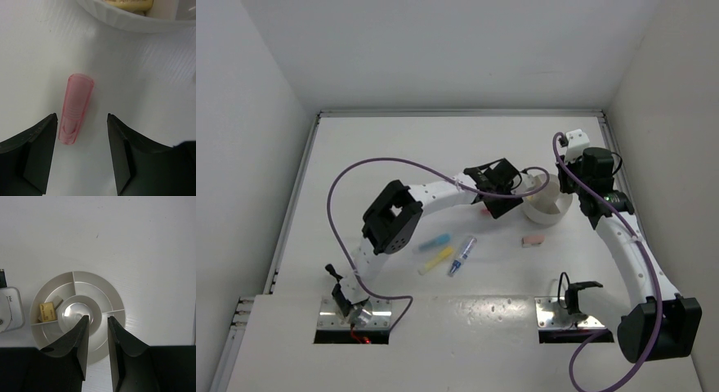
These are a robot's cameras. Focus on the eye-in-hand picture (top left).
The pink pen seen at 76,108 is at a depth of 6.8 inches.
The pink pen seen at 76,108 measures 1.0 inches across.
